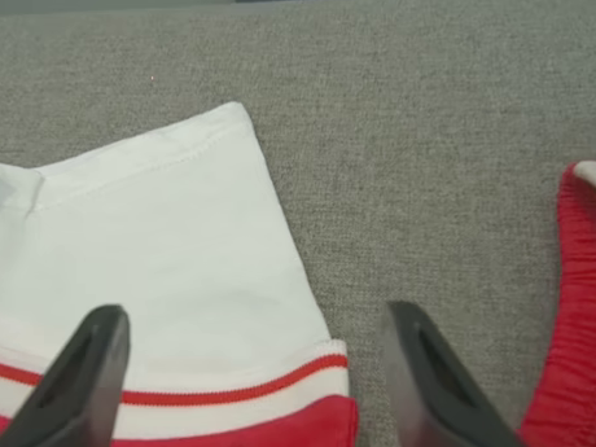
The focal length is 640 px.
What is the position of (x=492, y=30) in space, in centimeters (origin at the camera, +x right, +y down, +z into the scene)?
(6.8, -6.7, 23.7)

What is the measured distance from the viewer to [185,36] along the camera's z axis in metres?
0.253

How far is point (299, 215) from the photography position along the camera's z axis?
7.53 inches

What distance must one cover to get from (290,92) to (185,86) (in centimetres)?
3.9

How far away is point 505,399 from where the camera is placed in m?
0.156

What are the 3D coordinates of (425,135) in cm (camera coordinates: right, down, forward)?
(4.0, -2.7, 20.6)

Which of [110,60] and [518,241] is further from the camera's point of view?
[110,60]

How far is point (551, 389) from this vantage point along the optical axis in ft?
0.452

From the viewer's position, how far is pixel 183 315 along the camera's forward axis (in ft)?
0.568

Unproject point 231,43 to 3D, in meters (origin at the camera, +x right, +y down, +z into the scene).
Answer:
(-0.025, -0.068, 0.245)

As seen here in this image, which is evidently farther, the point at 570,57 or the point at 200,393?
the point at 570,57

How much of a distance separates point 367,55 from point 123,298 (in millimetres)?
122

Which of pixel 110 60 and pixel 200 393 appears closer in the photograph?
pixel 200 393

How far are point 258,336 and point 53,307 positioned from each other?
6.1 centimetres

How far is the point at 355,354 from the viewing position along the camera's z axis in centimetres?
16.5

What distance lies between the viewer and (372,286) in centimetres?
17.5

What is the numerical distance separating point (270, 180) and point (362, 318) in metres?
0.055

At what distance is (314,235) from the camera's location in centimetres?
18.7

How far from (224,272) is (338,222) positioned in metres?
0.036

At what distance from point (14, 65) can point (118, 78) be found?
2.03 inches

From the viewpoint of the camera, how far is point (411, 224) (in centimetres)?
18.7
